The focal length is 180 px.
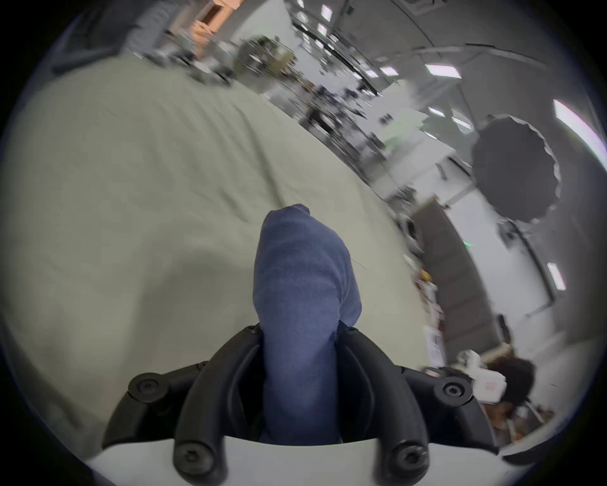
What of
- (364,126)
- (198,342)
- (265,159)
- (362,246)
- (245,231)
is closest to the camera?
(198,342)

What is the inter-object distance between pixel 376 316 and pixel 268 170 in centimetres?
41.3

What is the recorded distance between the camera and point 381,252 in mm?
558

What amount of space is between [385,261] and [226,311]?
19.97 inches

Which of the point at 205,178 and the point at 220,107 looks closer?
the point at 205,178

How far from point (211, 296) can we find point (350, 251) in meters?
0.33

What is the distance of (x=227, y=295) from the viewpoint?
19.7cm

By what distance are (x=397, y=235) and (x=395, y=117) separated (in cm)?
597.0

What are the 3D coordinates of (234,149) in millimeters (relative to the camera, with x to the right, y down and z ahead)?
(-157, -214, 355)

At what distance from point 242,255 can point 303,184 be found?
0.29 metres

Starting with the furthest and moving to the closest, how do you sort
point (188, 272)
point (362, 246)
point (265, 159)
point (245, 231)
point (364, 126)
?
point (364, 126) > point (362, 246) > point (265, 159) > point (245, 231) > point (188, 272)

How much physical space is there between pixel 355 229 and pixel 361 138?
14.470 ft

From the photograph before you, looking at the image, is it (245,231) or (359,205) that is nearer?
(245,231)

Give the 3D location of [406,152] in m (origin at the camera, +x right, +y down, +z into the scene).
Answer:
(2.306, -2.032, 3.257)

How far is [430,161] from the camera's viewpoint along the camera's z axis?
2.54 meters

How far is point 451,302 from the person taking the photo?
817 millimetres

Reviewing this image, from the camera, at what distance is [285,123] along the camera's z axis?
71.5cm

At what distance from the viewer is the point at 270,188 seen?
358 millimetres

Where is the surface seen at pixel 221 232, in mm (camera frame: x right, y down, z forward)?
(-115, -16, 235)

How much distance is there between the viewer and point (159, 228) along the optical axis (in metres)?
0.18

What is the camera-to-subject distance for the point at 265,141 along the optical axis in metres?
0.47

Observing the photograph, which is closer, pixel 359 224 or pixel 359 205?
pixel 359 224

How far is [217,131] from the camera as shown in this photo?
35.3cm
